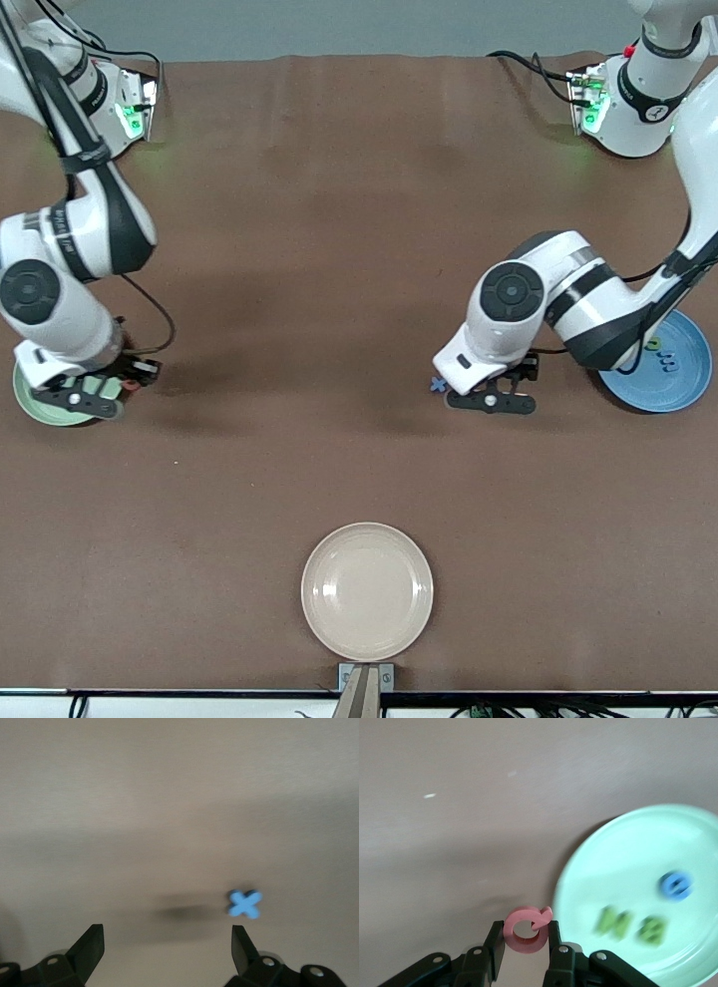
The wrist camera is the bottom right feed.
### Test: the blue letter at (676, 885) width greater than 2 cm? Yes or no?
yes

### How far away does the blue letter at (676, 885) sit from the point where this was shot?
Somewhere near 22.5 cm.

